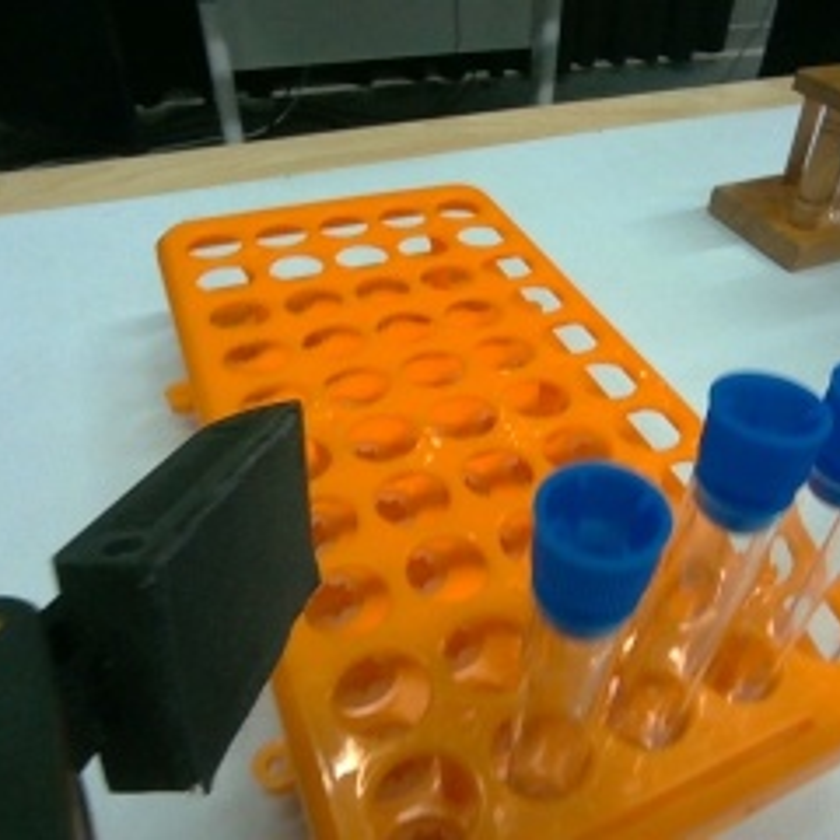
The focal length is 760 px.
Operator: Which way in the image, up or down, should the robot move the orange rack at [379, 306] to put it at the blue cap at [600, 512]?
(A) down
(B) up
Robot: A
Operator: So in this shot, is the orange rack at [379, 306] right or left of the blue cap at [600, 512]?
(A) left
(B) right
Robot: A
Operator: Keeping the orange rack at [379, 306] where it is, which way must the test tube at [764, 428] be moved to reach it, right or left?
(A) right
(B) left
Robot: B
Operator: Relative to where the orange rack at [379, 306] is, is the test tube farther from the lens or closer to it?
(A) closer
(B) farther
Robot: A
